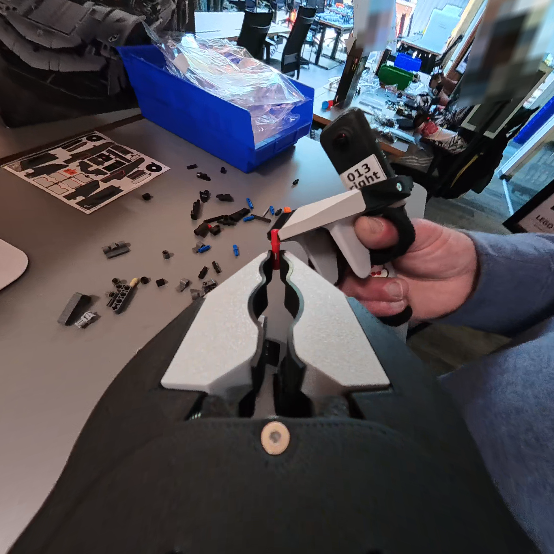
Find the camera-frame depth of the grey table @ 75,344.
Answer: 21.1 cm.
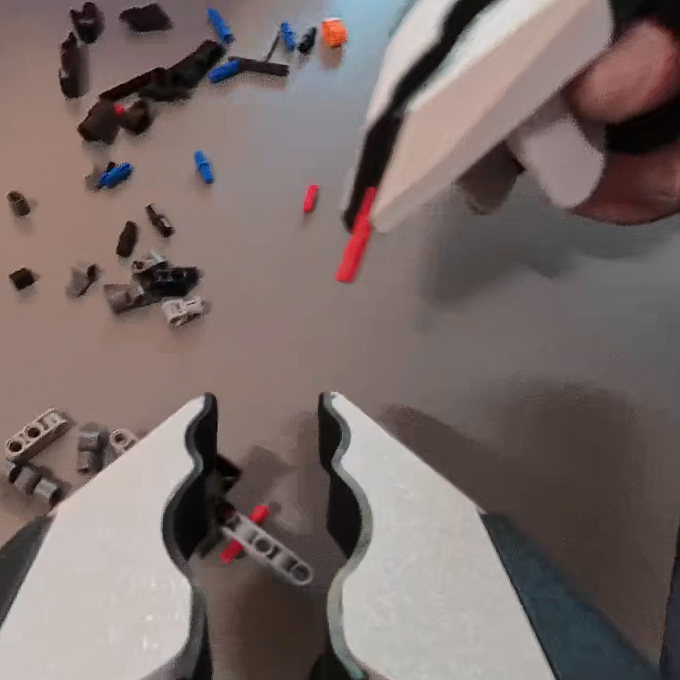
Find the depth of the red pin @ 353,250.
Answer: 15.5 cm.
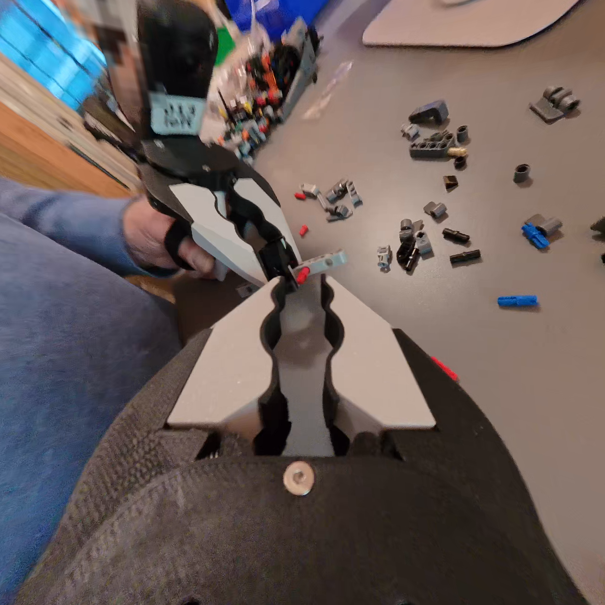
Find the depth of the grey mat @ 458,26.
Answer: 23.7 cm.
